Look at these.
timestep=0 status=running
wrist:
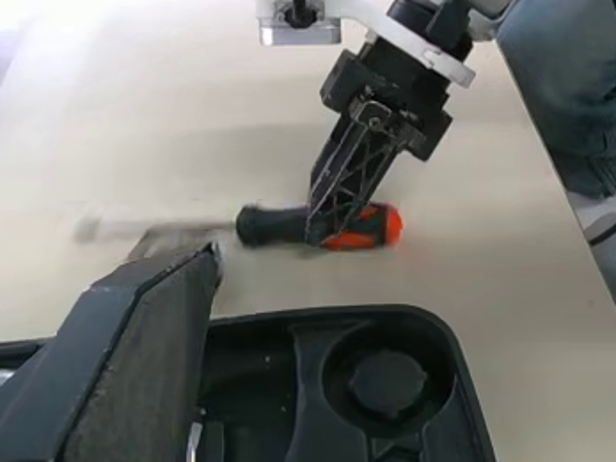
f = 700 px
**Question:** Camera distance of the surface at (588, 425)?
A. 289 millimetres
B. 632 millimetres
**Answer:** A.

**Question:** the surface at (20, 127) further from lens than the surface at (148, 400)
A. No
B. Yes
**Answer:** B.

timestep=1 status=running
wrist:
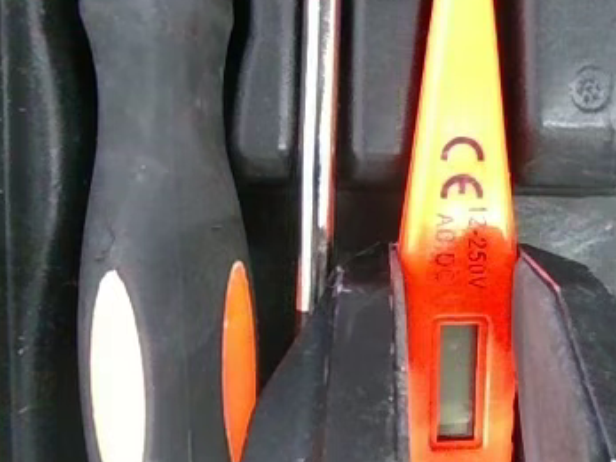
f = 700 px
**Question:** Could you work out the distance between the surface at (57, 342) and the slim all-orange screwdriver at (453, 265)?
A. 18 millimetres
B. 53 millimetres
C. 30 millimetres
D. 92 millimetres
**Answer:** B.

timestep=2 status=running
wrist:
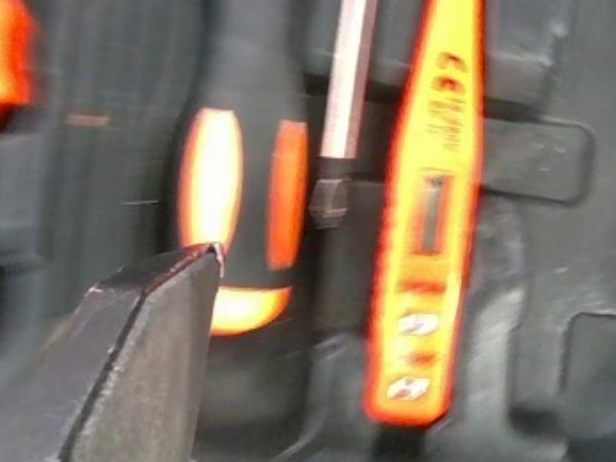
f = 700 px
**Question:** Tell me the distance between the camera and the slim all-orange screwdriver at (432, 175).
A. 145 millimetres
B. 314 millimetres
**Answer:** A.

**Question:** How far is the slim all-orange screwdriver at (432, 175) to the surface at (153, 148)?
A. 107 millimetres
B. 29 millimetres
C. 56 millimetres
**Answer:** C.

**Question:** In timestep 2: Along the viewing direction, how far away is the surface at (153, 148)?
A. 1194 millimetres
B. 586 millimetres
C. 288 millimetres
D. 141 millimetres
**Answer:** D.

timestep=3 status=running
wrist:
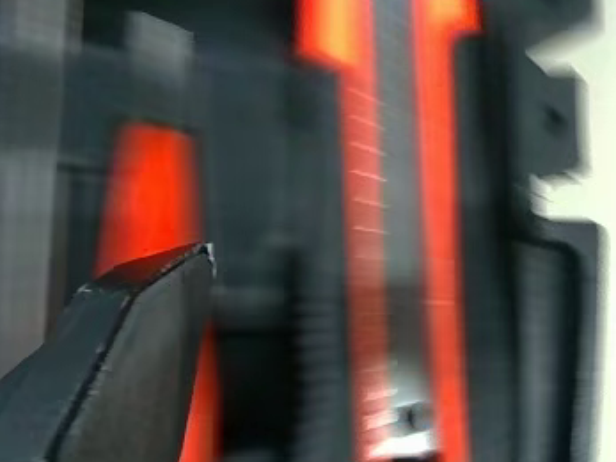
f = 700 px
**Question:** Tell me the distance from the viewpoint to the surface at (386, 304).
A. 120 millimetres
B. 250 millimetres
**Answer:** A.

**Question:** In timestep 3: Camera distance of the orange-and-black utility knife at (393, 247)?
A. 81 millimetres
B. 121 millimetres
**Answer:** B.

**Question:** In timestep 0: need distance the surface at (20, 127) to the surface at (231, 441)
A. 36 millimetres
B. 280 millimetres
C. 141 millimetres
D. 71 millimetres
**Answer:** B.

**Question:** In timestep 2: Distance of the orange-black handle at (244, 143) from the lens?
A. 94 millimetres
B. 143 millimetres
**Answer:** B.

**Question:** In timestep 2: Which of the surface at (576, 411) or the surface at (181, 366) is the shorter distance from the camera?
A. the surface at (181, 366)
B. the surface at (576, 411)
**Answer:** A.

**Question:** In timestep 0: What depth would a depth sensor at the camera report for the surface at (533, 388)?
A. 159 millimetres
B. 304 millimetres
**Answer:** B.

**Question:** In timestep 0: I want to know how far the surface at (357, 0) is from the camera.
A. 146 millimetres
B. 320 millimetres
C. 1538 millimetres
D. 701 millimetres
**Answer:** B.

